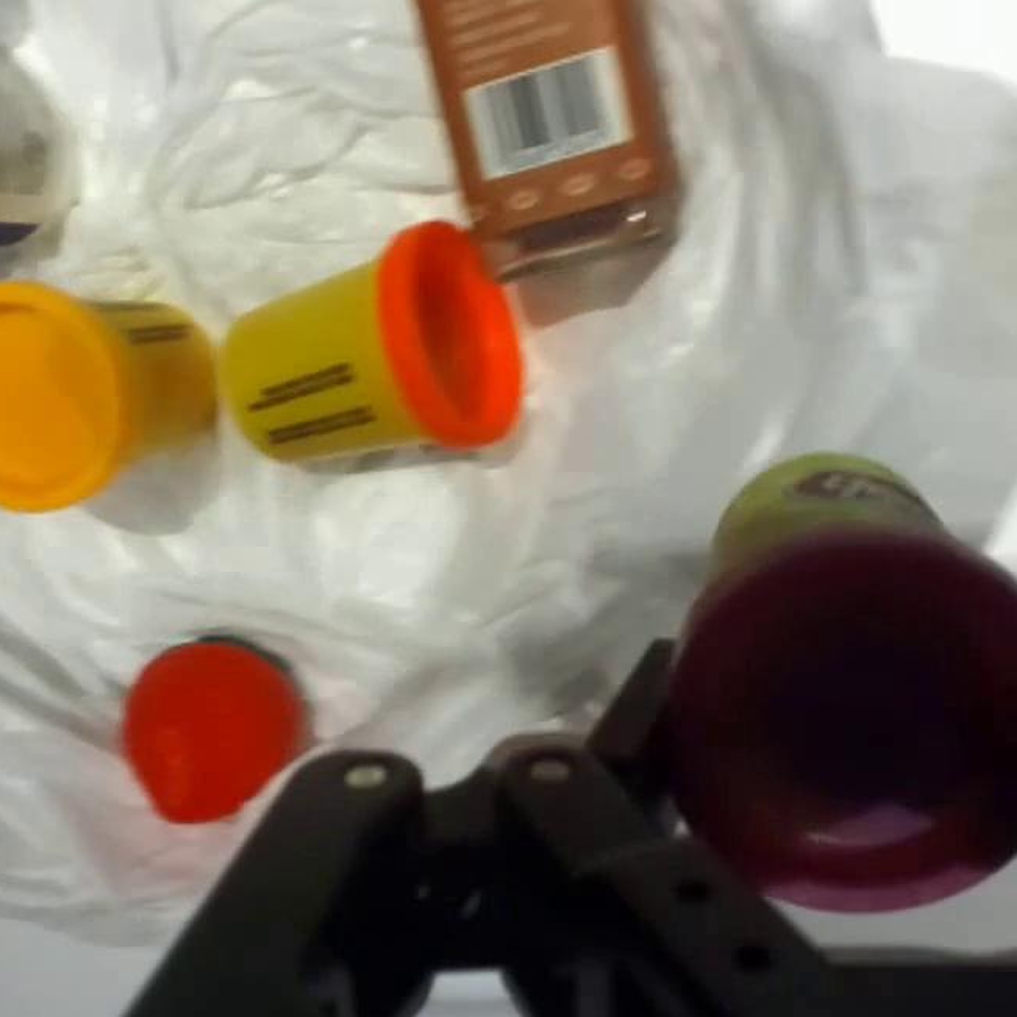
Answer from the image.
From the camera's viewpoint, the farther of the red lid at pixel (213, 703) and the barcode is the red lid.
The barcode measures 17 millimetres across.
The estimated distance from the red lid at pixel (213, 703) to the barcode at pixel (545, 114) is 166 millimetres.
